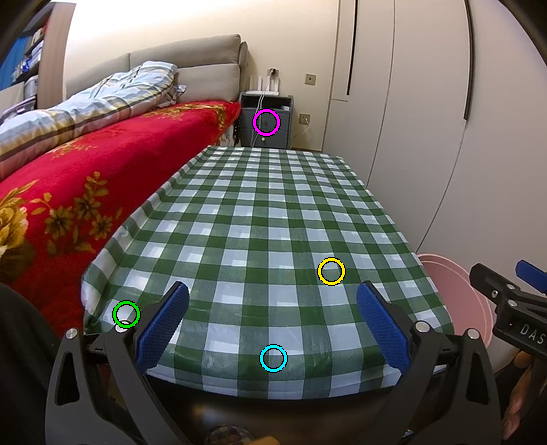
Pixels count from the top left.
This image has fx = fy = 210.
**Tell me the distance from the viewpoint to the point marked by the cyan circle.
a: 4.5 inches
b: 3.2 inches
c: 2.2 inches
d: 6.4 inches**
d: 6.4 inches

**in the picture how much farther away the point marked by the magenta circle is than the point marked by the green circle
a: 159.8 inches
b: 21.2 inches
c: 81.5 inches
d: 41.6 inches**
d: 41.6 inches

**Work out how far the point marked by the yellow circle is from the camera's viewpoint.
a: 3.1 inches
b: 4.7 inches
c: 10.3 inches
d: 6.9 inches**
c: 10.3 inches

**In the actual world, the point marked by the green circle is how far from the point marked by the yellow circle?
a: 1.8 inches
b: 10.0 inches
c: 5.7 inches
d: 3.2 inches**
b: 10.0 inches

